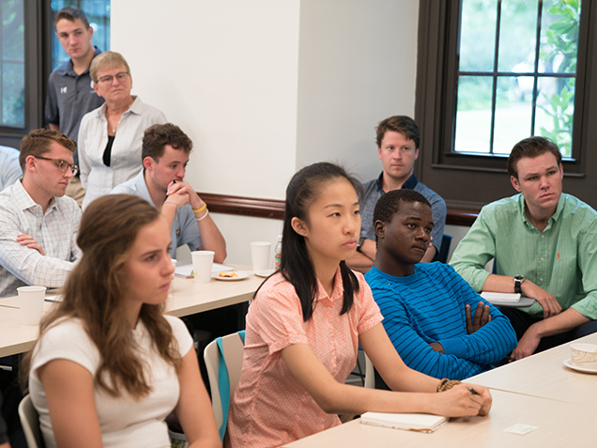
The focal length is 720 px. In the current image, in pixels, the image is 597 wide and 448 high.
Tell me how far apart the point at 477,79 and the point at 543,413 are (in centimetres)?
309

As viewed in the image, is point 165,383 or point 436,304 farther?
point 436,304

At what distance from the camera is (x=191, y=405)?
5.48 feet

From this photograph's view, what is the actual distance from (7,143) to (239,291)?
3587 mm

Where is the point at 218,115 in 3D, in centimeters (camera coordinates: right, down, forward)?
(-48, -65, 431)

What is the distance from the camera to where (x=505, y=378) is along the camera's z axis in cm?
197

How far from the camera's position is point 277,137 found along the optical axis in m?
4.09

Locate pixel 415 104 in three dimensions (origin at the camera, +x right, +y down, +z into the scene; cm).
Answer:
(75, -77, 462)

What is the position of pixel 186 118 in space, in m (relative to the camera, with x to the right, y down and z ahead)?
(-0.70, -0.65, 4.45)

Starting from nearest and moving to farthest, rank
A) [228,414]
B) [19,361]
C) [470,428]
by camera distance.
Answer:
[470,428]
[228,414]
[19,361]

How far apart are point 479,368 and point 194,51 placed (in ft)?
9.06

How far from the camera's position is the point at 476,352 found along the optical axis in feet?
7.69

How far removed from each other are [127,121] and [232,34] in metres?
0.82

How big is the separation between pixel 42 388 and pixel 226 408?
2.01 ft

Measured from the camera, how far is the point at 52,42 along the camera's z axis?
5.56m

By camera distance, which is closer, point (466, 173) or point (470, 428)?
point (470, 428)

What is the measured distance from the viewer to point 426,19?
4.51m

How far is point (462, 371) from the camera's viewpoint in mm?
2262

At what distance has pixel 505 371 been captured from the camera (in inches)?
80.0

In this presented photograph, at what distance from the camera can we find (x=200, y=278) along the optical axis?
309 centimetres

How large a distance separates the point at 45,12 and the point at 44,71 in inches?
17.7

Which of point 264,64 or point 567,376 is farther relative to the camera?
point 264,64

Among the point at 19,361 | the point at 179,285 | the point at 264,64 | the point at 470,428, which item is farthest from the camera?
the point at 264,64
